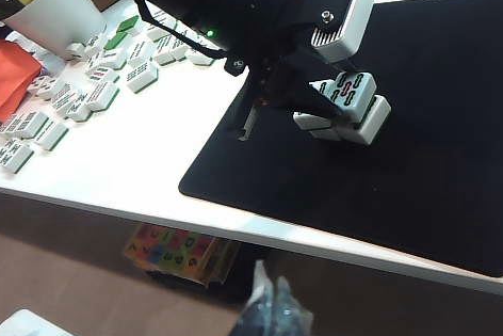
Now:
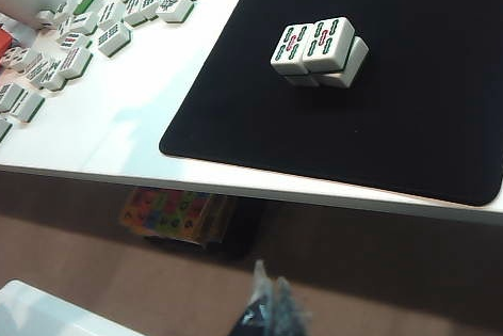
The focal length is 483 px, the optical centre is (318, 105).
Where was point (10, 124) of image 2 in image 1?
[32, 151]
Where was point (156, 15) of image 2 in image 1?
[184, 56]
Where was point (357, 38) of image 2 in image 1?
[381, 97]
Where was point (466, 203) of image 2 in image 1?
[481, 272]
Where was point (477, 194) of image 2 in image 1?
[494, 265]
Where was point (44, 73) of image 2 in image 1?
[70, 103]
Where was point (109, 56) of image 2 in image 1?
[135, 92]
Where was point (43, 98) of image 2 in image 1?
[67, 128]
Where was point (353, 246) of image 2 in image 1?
[357, 299]
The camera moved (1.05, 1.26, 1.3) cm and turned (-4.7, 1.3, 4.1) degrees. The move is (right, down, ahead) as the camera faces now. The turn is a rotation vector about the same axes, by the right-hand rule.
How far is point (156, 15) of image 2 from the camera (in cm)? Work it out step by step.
Match in image 1: (184, 56)
Lens distortion: small
Corrected for the turn = (184, 56) rotated by (4.7, -1.3, -4.1) degrees = (166, 25)
Shift in x = 166 - 156 = 10 px
Pixels from centre = 166 - 318 = -152 px
Depth = (focal length * move right - pixels from centre * move ahead) / shift = (483 * 1.05 - (-152) * 1.3) / 10 = (507.15 - (-197.6)) / 10 = 704.75 / 10 = 70.5 cm
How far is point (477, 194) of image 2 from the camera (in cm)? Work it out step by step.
Match in image 1: (494, 265)
Lens distortion: small
Corrected for the turn = (494, 265) rotated by (4.7, -1.3, -4.1) degrees = (487, 209)
Shift in y = 209 - 194 = 15 px
Pixels from centre = 209 - 105 = 104 px
Depth = (focal length * move down - pixels from centre * move ahead) / shift = (483 * 1.26 - 104 * 1.3) / 15 = (608.58 - 135.2) / 15 = 473.38 / 15 = 31.6 cm
